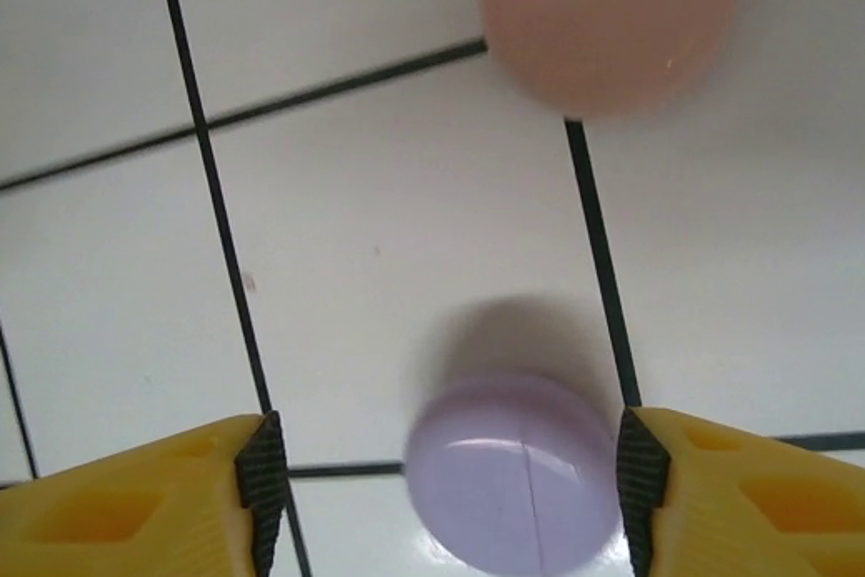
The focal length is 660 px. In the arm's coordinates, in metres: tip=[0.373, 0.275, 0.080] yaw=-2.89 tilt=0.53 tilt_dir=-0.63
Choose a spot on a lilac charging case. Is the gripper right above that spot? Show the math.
Lilac charging case: at (510, 459)
Going straight down, the gripper lands at: (546, 331)
Offset right in the picture ≈ -0.005 m
Offset up in the picture ≈ -0.026 m
Picture right, in the arm's axes = (cos(yaw), sin(yaw)) = (cos(-2.89), sin(-2.89)) = (-0.969, -0.249)
Picture up, in the arm's axes = (-sin(yaw), cos(yaw)) = (0.249, -0.969)
Move = offset right × picture right + offset up × picture up = -0.005 × (-0.969, -0.249) + (-0.026) × (0.249, -0.969) = (-0.002, 0.026) m
New position = tip + move = (0.373, 0.275) + (-0.002, 0.026) = (0.371, 0.301) m
Length of the move = √((-0.002)² + 0.026²) = 0.026 m
Lined up (within 0.02 m)? 0.026 ≥ 0.02, so no
